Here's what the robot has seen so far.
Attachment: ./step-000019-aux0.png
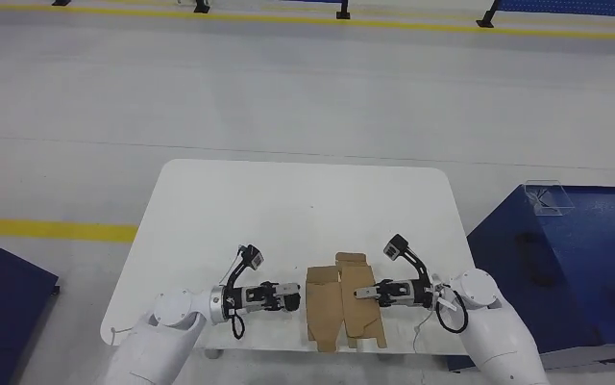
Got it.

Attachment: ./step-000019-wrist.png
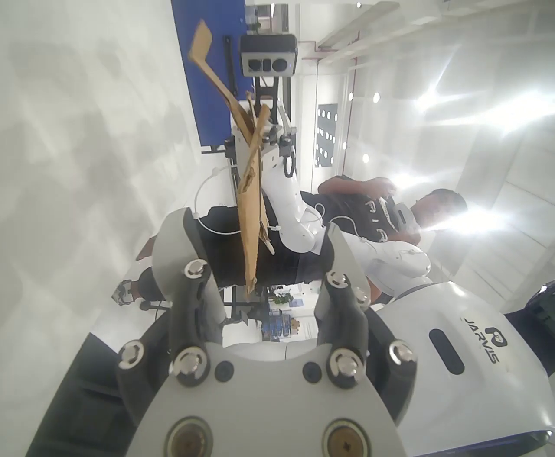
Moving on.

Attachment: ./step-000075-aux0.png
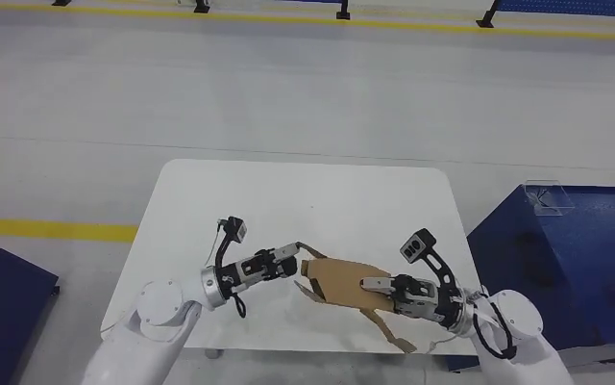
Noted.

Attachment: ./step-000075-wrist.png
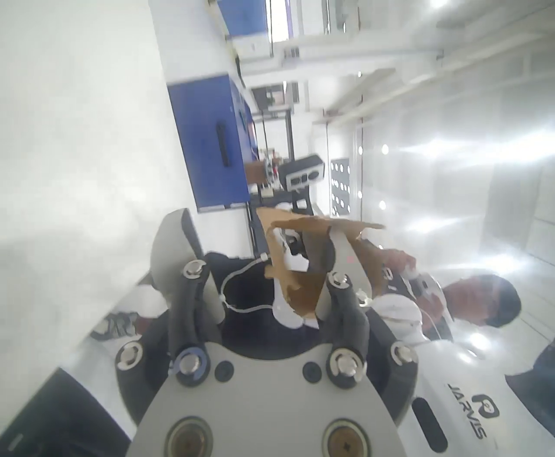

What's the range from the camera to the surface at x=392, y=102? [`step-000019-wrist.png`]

approx. 5.11 metres

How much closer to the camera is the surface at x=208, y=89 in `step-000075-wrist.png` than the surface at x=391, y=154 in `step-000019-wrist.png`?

4.77 metres

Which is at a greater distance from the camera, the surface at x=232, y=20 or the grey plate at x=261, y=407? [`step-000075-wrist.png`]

the surface at x=232, y=20

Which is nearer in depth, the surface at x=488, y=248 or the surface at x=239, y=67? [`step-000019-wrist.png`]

the surface at x=239, y=67

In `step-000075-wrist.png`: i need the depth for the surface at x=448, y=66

approx. 3.78 metres

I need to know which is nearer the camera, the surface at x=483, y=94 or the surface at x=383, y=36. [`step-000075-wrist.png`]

the surface at x=483, y=94

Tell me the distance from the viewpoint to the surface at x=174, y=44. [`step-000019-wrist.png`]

approx. 0.41 metres

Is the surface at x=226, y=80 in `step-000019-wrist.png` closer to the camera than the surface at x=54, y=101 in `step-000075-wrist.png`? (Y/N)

N

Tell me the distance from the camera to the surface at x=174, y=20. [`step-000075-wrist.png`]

approx. 2.07 metres

